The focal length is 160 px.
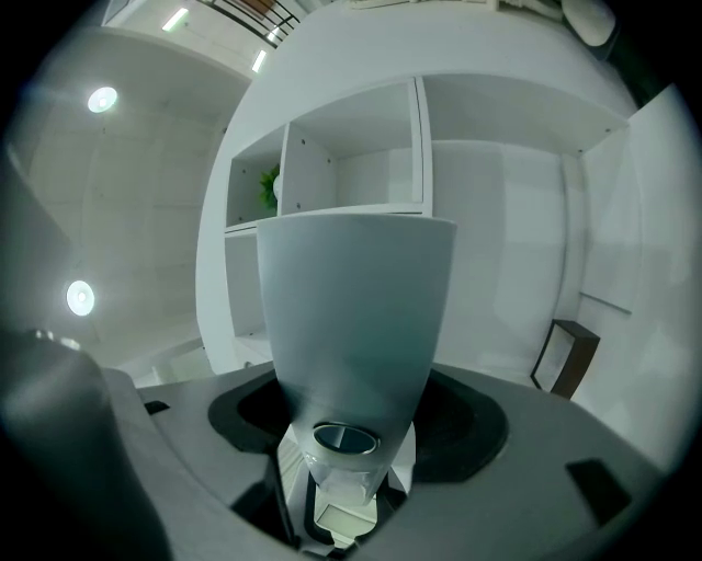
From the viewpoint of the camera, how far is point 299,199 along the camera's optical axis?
401 mm

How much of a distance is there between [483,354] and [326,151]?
811 millimetres

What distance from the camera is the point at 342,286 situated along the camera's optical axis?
0.057 m

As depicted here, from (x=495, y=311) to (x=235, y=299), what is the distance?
2.896 ft

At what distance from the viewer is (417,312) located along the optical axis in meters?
0.058

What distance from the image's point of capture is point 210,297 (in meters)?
1.219

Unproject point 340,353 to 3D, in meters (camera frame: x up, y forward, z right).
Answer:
(-0.029, 0.063, -0.005)

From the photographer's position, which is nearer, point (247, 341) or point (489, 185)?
point (489, 185)

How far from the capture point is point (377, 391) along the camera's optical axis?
0.066 m

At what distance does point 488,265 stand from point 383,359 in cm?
49.0

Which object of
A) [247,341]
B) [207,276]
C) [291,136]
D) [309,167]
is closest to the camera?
[291,136]

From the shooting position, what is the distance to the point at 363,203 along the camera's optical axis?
1.655 feet

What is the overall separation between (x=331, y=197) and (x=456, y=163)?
1.322ft

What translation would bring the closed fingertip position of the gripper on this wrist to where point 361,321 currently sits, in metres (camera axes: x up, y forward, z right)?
(0.038, -0.047, 0.010)

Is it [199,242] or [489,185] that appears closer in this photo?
[489,185]

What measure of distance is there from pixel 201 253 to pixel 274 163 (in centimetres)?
135.9

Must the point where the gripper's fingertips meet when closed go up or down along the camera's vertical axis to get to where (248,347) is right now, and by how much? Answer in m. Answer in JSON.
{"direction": "down", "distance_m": 0.188}

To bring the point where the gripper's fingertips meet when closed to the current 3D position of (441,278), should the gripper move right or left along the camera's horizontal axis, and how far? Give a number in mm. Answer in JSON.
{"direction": "right", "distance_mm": 39}

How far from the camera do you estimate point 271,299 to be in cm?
6.3

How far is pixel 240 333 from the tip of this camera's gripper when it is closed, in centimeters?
67.7

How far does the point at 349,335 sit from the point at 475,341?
545 mm

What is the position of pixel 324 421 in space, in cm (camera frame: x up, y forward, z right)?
(-7.7, 7.4, -1.5)

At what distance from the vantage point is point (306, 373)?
6.8 centimetres

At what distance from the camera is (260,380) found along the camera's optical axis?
0.068 metres

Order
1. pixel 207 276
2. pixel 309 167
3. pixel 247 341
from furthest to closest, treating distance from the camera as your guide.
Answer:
pixel 207 276 > pixel 247 341 > pixel 309 167

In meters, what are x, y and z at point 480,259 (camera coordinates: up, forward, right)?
(0.059, 0.389, 0.355)

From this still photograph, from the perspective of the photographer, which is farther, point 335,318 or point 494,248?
point 494,248
